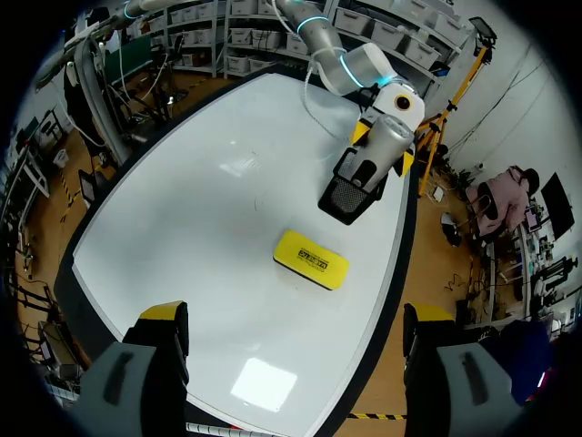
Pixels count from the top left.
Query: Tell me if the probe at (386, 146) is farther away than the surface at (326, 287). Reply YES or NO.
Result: NO.
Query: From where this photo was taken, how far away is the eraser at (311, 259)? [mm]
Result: Around 274 mm.
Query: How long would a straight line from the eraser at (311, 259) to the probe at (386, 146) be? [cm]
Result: Around 18.3 cm.
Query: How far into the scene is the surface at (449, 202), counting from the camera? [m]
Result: Around 1.659 m.
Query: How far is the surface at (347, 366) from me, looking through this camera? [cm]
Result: Around 23.1 cm.
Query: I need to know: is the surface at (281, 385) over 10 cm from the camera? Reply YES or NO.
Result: YES.
